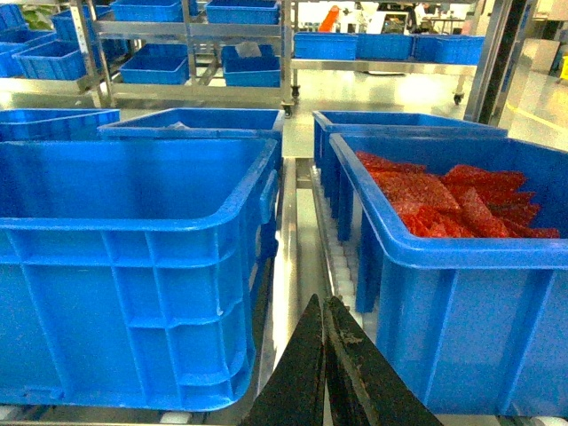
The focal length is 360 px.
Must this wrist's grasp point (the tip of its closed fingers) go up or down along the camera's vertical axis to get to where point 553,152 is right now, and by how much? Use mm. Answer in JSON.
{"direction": "up", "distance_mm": 130}

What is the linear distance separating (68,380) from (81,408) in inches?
1.93

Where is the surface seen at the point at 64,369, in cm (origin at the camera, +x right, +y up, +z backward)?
(-17.4, -11.5, -27.4)

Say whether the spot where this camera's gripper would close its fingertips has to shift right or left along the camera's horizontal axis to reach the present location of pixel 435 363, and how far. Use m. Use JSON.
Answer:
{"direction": "right", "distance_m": 0.100}

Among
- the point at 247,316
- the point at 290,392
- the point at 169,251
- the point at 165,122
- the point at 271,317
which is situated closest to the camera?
the point at 290,392

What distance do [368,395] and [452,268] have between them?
0.593 feet

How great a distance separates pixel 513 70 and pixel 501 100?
70 mm

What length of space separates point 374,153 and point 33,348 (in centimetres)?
59.5

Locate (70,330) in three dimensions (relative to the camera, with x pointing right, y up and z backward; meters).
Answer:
(-0.162, -0.082, -0.263)

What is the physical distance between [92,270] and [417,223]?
342 millimetres

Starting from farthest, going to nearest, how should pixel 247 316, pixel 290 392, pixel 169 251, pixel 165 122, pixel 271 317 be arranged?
1. pixel 165 122
2. pixel 271 317
3. pixel 247 316
4. pixel 169 251
5. pixel 290 392

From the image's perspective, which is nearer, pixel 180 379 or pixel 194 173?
pixel 180 379

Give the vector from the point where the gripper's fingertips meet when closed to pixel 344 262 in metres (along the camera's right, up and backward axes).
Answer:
(0.076, -0.042, -0.452)

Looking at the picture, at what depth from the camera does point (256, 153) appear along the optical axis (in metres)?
0.535

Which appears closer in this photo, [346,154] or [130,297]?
[130,297]

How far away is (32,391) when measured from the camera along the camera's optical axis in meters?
0.291

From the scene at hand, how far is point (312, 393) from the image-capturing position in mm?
67

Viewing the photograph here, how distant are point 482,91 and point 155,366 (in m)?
0.952

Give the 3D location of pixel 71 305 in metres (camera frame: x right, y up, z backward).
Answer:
(-0.155, -0.061, -0.252)

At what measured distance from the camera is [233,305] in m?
0.272

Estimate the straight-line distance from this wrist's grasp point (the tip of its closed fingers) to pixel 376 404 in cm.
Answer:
3.8

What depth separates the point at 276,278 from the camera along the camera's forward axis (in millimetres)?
514

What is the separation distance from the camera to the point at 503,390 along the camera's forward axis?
0.284m

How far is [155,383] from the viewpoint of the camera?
280 millimetres

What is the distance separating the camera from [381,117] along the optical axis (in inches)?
40.50

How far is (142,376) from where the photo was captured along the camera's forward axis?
27.0 centimetres
